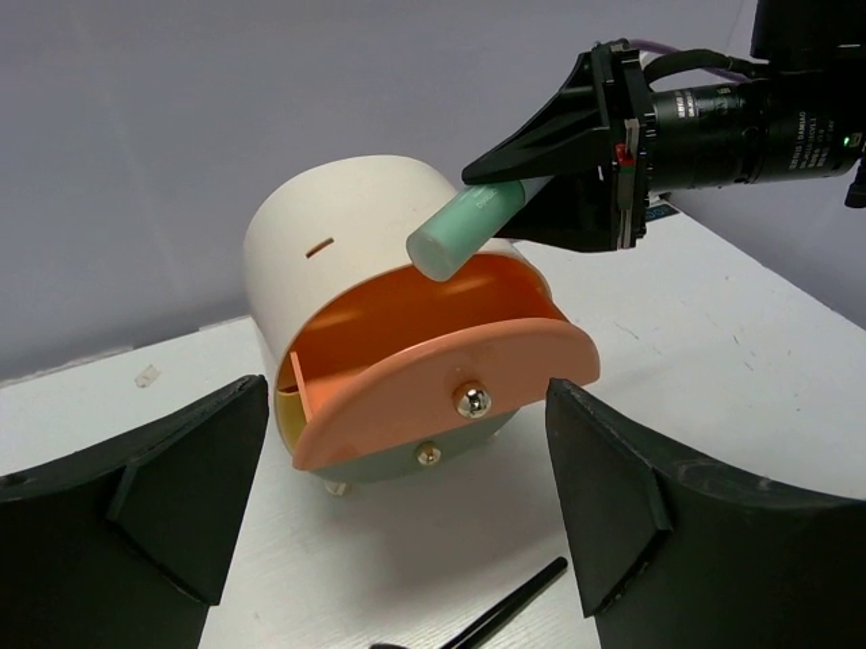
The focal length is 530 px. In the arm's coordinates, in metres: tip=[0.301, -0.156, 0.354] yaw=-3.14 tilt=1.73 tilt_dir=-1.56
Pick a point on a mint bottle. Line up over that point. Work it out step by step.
Mint bottle: pixel (467, 227)
Where the gripper would land: below the image
Offset right in the image ≈ 0.028 m
Offset up in the image ≈ 0.144 m
Image right, in the arm's axes = (cos(yaw), sin(yaw)) = (cos(-3.14), sin(-3.14)) = (-1.000, -0.002)
Image up, in the arm's axes = (-sin(yaw), cos(yaw)) = (0.002, -1.000)
Move = offset right * image right + offset up * image up = 0.028 * (-1.000, -0.002) + 0.144 * (0.002, -1.000) = (-0.028, -0.144) m
Goal = tip + move = (0.301, -0.156) + (-0.028, -0.144) = (0.273, -0.300) m
Length of the move = sqrt((-0.028)^2 + (-0.144)^2) = 0.147 m
Lined up before the move (within 0.02 m)? 0.147 >= 0.02, so no
